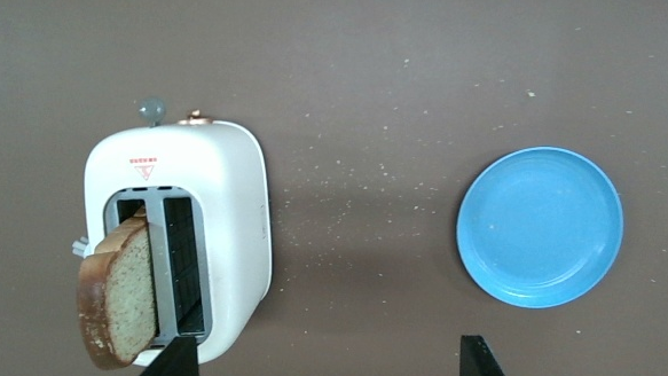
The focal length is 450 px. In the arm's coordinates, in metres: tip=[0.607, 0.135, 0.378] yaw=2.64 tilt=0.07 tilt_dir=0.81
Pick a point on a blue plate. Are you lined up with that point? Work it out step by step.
Blue plate: at (540, 220)
Spot straight below the gripper: (356, 179)
Error right in the picture: about 0.224 m
Error up in the picture: about -0.054 m
Picture right, in the arm's axes = (cos(yaw), sin(yaw)) = (cos(2.64), sin(2.64)) = (-0.877, 0.481)
Picture up, in the arm's axes = (-sin(yaw), cos(yaw)) = (-0.481, -0.877)
Move = error right * picture right + error up * picture up = 0.224 * (-0.877, 0.481) + (-0.054) * (-0.481, -0.877) = (-0.170, 0.155) m
New position = tip + move = (0.607, 0.135) + (-0.170, 0.155) = (0.437, 0.290) m
Distance to move = sqrt((-0.170)^2 + 0.155^2) = 0.230 m
Lined up (within 0.02 m)? 0.230 >= 0.02, so no
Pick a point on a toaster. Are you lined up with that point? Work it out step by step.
Toaster: at (196, 171)
Spot straight below the gripper: (356, 179)
Error right in the picture: about -0.133 m
Error up in the picture: about 0.035 m
Picture right, in the arm's axes = (cos(yaw), sin(yaw)) = (cos(2.64), sin(2.64)) = (-0.877, 0.481)
Picture up, in the arm's axes = (-sin(yaw), cos(yaw)) = (-0.481, -0.877)
Move = error right * picture right + error up * picture up = -0.133 * (-0.877, 0.481) + 0.035 * (-0.481, -0.877) = (0.100, -0.095) m
New position = tip + move = (0.607, 0.135) + (0.100, -0.095) = (0.707, 0.040) m
Distance to move = sqrt(0.100^2 + (-0.095)^2) = 0.138 m
Lined up (within 0.02 m)? 0.138 >= 0.02, so no
